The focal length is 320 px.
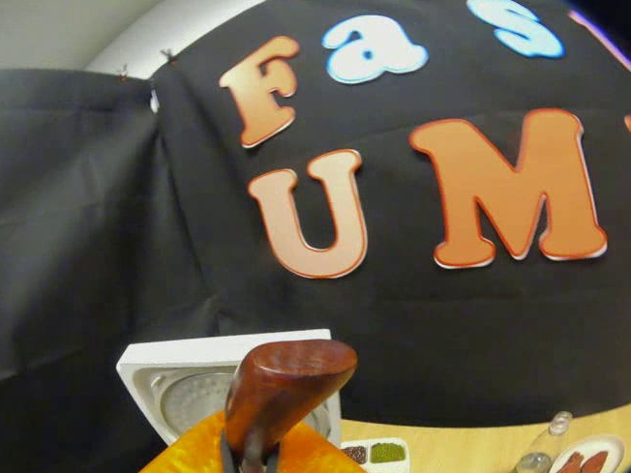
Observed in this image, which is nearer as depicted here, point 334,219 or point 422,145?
point 422,145

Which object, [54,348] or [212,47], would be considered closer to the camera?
[54,348]

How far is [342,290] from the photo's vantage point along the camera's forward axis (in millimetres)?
684

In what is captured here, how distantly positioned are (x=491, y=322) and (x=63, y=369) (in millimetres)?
1003

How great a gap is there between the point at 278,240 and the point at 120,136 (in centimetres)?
69.0

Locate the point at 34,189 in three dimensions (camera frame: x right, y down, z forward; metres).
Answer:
(-0.715, -0.176, 0.562)

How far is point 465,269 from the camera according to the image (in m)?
0.547

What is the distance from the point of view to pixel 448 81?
20.58 inches

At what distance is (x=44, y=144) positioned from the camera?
606 mm

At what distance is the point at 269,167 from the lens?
75.7 centimetres

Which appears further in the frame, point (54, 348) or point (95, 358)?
point (95, 358)

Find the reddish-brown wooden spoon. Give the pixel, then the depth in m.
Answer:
[283,390], 0.071 m

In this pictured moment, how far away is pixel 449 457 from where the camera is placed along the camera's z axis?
41.2 centimetres

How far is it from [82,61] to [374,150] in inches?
71.52

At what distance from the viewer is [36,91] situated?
0.589m

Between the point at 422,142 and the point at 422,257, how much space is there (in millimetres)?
251

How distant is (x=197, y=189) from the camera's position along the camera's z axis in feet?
3.017

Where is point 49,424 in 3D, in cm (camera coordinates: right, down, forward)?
(-65.7, 54.3, 43.3)
